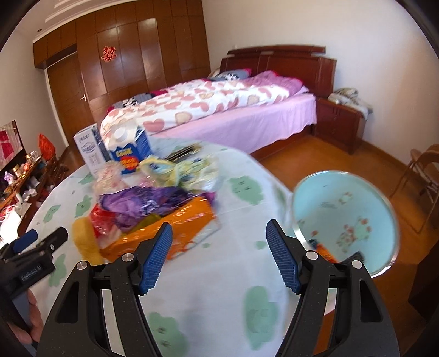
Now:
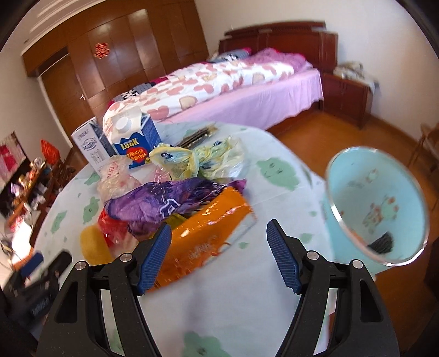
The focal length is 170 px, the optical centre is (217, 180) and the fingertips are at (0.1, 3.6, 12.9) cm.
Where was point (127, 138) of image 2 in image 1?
[122, 147]
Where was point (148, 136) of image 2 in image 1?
[141, 147]
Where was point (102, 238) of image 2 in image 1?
[92, 229]
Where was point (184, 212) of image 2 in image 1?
[161, 213]
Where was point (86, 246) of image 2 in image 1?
[77, 234]
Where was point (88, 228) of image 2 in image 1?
[80, 220]
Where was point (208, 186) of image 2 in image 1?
[184, 195]
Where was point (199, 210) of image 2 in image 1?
[172, 212]
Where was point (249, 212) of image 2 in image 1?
[212, 219]
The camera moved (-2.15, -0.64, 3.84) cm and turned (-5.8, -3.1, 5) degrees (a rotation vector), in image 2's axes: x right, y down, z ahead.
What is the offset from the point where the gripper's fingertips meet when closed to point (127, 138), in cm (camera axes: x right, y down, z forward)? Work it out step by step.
In image 1: (122, 147)
Lens distortion: too large to triangulate
Depth ≈ 27.9 cm
Right of the camera ≈ -16.8 cm
Down from the camera ≈ -7.7 cm
Offset = (right, down, depth) − fingertips = (-16.8, -7.7, 27.9) − (0.1, 3.6, 12.9) = (-16.9, -11.3, 15.0) cm
Between the fingers? no
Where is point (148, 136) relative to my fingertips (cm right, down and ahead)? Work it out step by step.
In image 1: (141, 147)
Lens distortion: small
Without the rotation = (141, 147) rotated by (5.8, 3.1, -5) degrees = (147, 136)
Parallax in x = 147 − 148 = -1 px, too small to triangulate
Depth ≈ 30.2 cm
Right of the camera ≈ -13.3 cm
Down from the camera ≈ -8.5 cm
Offset = (right, down, depth) − fingertips = (-13.3, -8.5, 30.2) − (0.1, 3.6, 12.9) = (-13.4, -12.1, 17.3) cm
Between the fingers? no
